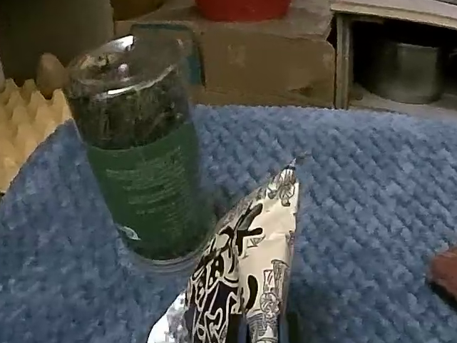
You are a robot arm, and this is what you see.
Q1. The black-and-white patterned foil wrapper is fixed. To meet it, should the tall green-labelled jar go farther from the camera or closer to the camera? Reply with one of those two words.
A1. closer

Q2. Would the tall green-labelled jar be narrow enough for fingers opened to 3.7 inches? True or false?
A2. true

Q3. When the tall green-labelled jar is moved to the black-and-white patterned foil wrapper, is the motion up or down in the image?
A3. down

